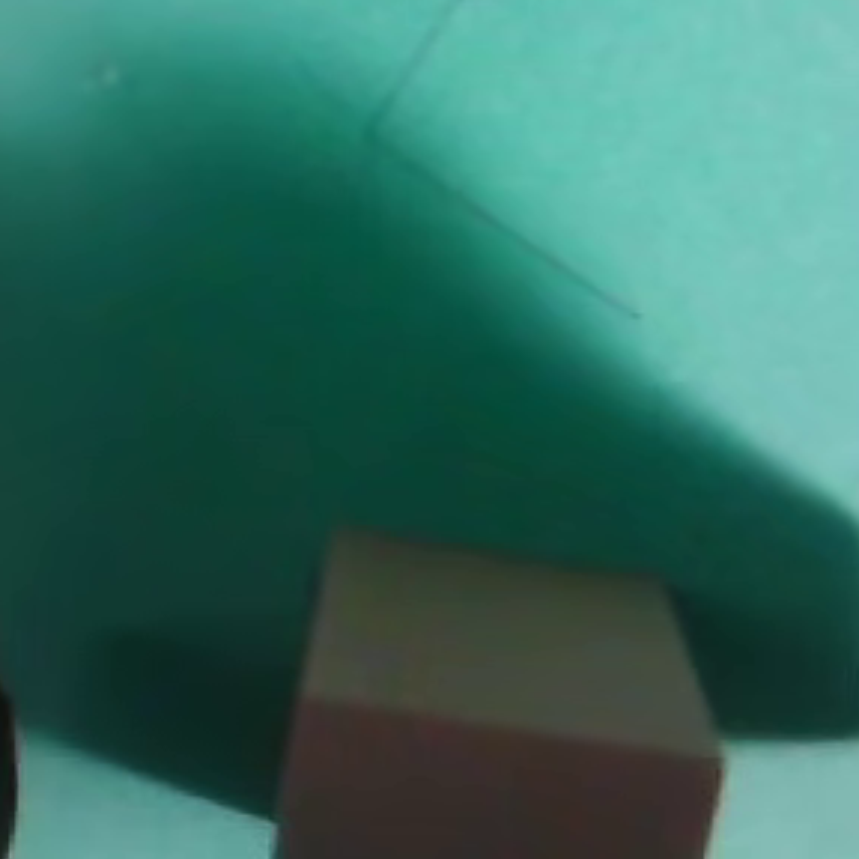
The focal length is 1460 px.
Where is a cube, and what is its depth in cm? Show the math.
Position in the image: (493, 815)
Endpoints: (281, 787), (704, 857)
Apparent size = √((704 - 281)² + (857 - 787)²) = 429 px
Actual size ≈ 2.9 cm
Depth = focal length · actual size / apparent size = 1460 · 2.9 / 429 = 9.9 cm
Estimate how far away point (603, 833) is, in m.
0.098
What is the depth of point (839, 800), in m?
0.136
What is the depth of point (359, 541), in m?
0.129
